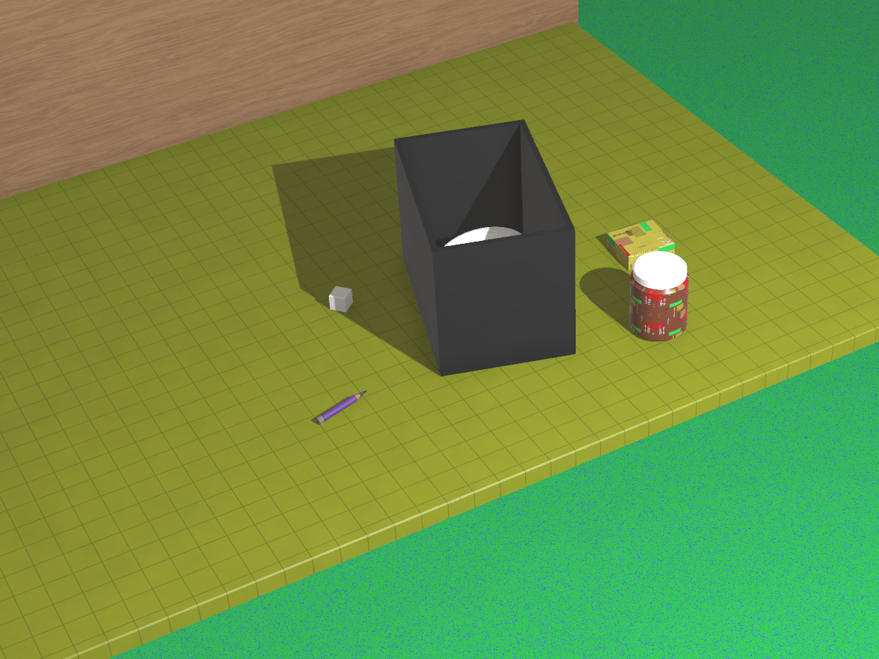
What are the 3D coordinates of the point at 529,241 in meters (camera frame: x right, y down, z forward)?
(0.123, -0.120, 2.409)

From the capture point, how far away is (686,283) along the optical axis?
2.52 m

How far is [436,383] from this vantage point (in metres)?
2.51

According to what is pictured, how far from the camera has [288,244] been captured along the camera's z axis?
280.3cm

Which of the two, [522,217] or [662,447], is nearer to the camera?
[522,217]

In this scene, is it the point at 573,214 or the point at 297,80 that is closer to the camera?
the point at 573,214

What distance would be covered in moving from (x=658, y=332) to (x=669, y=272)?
0.09m

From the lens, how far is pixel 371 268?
2.74m

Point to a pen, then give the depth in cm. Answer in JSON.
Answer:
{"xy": [338, 408], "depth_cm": 246.5}

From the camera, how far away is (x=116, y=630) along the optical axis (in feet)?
7.11

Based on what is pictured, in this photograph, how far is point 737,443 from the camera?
138.91 inches

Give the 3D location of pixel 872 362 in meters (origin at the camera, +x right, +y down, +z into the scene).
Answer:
(0.914, 0.069, 3.706)

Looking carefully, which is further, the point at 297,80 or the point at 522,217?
the point at 297,80

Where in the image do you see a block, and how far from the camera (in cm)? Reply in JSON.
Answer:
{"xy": [340, 299], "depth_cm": 264.0}

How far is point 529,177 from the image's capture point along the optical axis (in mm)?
2635

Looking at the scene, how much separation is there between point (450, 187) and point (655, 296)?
1.254 feet

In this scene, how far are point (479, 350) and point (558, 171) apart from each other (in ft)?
1.74

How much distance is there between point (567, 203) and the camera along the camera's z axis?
2852 mm

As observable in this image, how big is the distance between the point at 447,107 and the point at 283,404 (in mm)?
829
